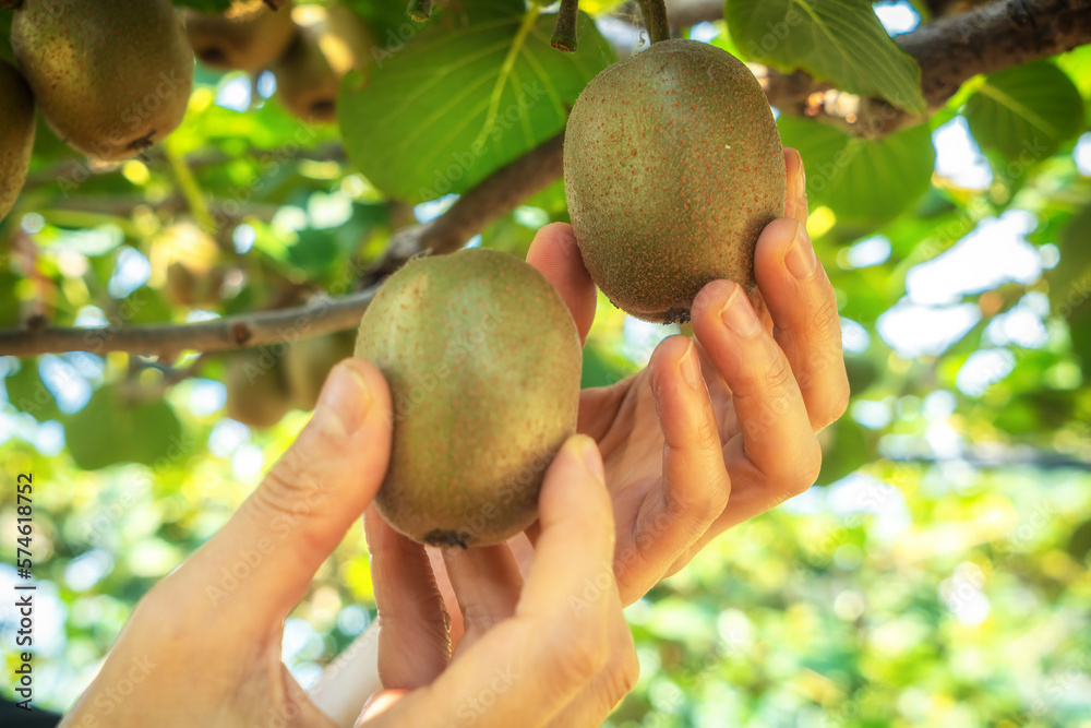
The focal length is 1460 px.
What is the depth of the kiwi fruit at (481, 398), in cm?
29.5
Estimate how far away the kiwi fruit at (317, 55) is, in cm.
60.4
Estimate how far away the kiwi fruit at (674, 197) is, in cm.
32.3
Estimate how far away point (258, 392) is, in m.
1.62
